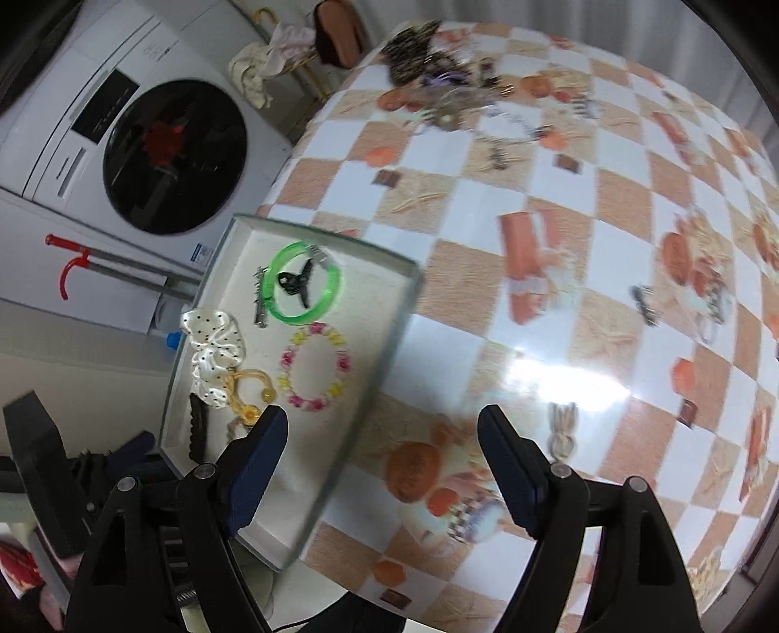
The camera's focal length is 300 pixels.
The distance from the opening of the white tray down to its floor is 24mm.
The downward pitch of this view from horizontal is 69 degrees.
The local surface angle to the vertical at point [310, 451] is 88 degrees.
